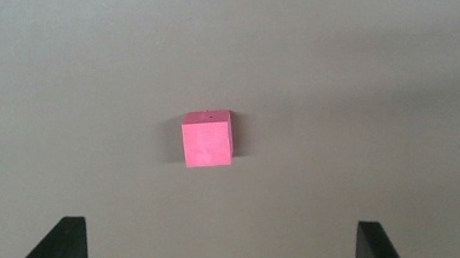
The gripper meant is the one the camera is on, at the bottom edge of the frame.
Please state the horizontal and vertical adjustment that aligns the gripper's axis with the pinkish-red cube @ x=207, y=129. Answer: left 47 millimeters; down 45 millimeters
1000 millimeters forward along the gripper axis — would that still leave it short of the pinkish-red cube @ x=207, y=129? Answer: no
